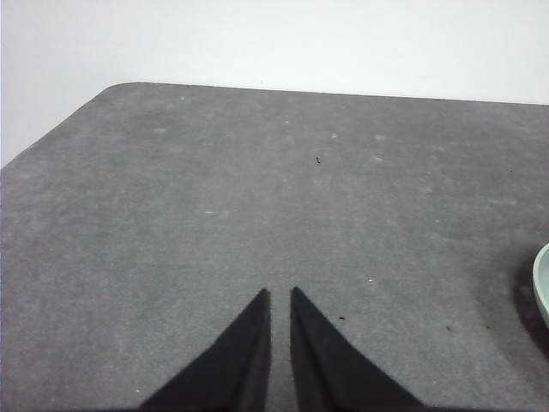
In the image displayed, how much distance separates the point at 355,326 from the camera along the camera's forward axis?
264mm

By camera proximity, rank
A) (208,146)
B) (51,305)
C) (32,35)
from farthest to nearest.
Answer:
(32,35) > (208,146) > (51,305)

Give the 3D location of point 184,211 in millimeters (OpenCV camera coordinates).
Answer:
(-91, 5, 368)

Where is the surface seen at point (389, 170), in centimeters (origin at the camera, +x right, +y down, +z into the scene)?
(12.9, -4.3, 46.5)

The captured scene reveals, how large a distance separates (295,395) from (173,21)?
2.024 ft

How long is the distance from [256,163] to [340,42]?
13.05 inches

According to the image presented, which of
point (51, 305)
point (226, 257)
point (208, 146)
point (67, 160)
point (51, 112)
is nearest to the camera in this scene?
point (51, 305)

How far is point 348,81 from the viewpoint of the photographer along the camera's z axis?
2.297ft

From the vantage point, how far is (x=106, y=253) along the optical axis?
12.36 inches

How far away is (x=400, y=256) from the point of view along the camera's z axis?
0.331 metres

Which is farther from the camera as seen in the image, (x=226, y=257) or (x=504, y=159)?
(x=504, y=159)

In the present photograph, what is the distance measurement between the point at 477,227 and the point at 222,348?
0.349 metres

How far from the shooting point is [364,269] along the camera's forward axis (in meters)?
0.313

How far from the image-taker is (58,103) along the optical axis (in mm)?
710

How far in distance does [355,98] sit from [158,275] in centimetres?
51.9

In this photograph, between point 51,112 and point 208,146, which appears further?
point 51,112

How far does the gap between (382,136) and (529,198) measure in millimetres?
202

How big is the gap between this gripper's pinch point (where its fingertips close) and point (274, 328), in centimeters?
14.6

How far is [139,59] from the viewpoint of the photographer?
67.4 centimetres

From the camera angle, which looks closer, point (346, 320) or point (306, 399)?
point (306, 399)

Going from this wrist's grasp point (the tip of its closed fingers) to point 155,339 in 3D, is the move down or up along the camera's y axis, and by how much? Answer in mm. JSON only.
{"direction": "down", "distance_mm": 55}

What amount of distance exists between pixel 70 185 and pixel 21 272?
12.8cm

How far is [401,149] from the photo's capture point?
0.516 metres

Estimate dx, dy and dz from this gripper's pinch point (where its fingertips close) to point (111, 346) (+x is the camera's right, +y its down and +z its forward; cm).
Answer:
(-10.6, 5.7, 11.8)

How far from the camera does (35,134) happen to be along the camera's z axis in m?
0.739

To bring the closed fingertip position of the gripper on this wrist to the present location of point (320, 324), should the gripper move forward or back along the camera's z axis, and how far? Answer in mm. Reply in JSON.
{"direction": "back", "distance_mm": 27}

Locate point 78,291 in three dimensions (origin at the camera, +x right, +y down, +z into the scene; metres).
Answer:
(-0.144, 0.060, 0.278)
